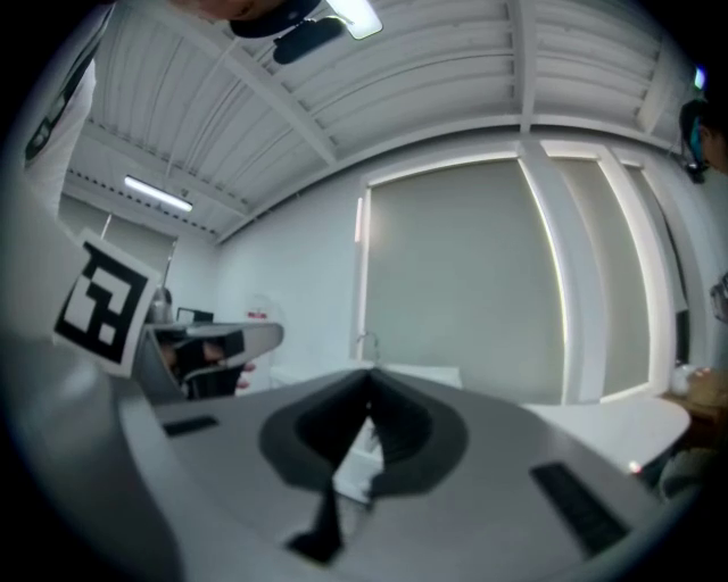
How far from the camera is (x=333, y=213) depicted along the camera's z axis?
1.689 metres

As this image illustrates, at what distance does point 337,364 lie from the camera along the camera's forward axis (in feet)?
4.083

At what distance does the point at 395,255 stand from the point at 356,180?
0.958 meters

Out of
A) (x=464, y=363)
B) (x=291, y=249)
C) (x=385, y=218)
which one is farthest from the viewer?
(x=291, y=249)

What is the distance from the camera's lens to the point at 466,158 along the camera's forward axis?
49.24 inches

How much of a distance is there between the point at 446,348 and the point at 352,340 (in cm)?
70.0

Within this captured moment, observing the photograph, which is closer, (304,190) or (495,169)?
(495,169)

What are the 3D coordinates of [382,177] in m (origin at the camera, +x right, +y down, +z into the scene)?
(0.170, -1.159, 1.646)

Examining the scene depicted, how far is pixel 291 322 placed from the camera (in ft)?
5.343

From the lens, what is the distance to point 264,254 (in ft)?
7.299

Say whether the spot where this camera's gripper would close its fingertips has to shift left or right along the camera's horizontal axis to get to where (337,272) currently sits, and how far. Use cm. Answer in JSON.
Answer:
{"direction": "left", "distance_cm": 25.0}

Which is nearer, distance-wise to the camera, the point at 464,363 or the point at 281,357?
the point at 464,363

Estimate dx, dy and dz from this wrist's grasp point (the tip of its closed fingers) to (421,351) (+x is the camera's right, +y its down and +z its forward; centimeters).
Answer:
(40.8, 42.5, 107.8)

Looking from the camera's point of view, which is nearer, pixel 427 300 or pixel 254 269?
pixel 427 300

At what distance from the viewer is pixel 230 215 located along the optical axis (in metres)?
2.808

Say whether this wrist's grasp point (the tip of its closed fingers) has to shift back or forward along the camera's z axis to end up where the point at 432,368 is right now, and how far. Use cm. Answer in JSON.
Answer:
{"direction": "forward", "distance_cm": 88.6}

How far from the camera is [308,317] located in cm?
153.0

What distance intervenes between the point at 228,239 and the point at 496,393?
17.351 ft

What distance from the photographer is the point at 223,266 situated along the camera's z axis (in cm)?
317.1

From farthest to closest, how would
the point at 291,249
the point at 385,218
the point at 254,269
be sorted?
the point at 254,269, the point at 291,249, the point at 385,218

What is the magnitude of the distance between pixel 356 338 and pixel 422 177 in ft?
5.293

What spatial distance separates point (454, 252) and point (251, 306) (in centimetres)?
195.0

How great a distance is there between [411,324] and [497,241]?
0.907 meters

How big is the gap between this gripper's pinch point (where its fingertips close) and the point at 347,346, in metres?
1.244

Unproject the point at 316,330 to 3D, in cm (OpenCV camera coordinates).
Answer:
(-43.7, 38.2, 145.0)

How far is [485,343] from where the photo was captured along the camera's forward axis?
99.3cm

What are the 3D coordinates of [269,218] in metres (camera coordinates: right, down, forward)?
(-1.562, -1.088, 2.432)
